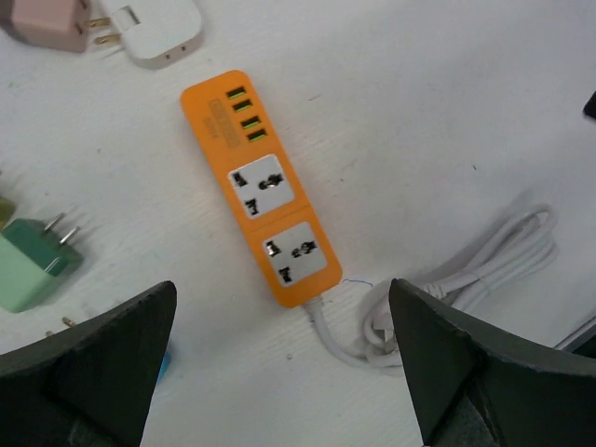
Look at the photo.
left or right: which way must the green USB plug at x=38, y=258 shift to be centred horizontally in the frame?

right

The green USB plug: which way does the orange power strip have to move to get there, right or left?

left

To reach the orange power strip, which vertical direction in the picture must the green USB plug travel?

up

